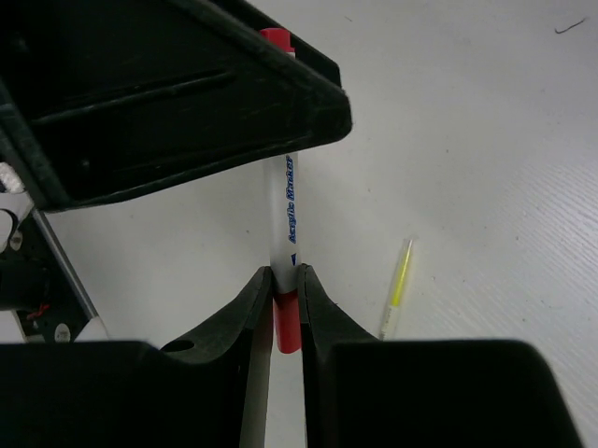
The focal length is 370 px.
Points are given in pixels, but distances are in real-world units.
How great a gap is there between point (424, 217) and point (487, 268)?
5.7cm

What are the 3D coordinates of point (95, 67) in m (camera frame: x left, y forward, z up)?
(0.052, 0.093, 0.040)

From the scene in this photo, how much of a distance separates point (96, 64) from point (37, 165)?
2.9cm

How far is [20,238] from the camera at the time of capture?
0.515 metres

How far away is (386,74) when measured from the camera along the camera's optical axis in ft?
1.023

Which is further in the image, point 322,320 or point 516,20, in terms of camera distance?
point 516,20

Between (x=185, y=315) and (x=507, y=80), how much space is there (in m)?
0.355

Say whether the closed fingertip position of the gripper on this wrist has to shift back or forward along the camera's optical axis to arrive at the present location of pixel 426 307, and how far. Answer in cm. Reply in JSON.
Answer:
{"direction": "forward", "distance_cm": 13.0}

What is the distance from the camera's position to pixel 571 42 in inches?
10.04

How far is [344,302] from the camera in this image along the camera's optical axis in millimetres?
308

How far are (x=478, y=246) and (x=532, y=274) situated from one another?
3.8 cm

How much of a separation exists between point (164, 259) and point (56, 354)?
0.389m

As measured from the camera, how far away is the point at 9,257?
0.520 meters

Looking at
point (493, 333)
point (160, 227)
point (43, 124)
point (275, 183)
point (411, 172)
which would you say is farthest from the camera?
point (160, 227)

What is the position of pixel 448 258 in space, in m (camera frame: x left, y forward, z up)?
(-0.111, 0.276, -0.024)

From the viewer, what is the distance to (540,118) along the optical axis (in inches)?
10.17

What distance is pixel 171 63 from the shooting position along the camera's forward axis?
93 millimetres

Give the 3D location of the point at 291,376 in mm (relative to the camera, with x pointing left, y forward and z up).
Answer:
(8, 322, -131)

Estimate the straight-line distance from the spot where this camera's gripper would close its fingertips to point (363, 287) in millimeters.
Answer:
166

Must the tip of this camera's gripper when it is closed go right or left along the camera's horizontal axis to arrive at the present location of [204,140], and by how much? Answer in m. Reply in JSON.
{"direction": "left", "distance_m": 0.022}

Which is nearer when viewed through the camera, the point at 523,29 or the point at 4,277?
the point at 523,29

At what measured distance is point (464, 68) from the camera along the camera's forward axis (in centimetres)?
28.4

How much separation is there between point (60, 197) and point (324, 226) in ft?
0.794

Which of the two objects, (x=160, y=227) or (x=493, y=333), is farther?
(x=160, y=227)

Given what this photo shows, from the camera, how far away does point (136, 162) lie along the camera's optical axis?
0.346 ft

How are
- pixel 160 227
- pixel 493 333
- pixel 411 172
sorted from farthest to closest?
pixel 160 227 → pixel 411 172 → pixel 493 333

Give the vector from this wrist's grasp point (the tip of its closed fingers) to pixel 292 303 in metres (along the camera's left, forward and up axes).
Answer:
(-0.002, -0.006, -0.011)
